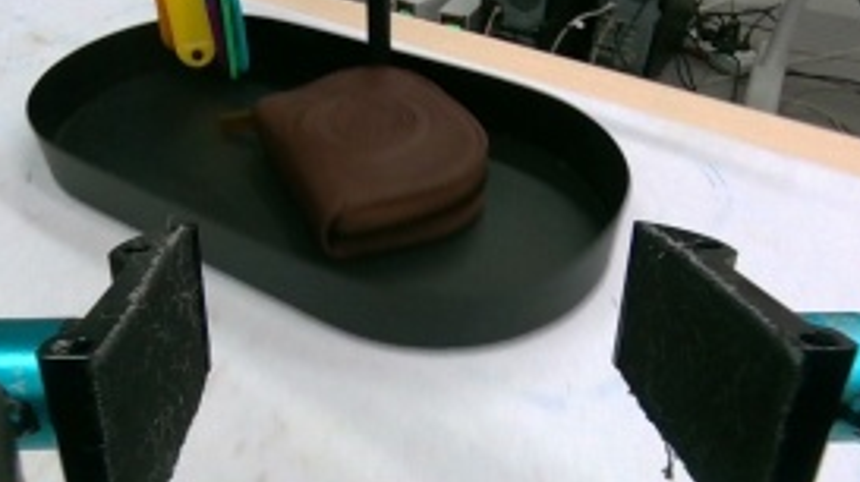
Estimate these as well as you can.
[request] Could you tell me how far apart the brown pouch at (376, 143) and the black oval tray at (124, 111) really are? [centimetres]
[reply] 16.7 centimeters
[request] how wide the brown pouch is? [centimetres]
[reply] 8.4 centimeters
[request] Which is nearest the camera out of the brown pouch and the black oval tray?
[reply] The brown pouch
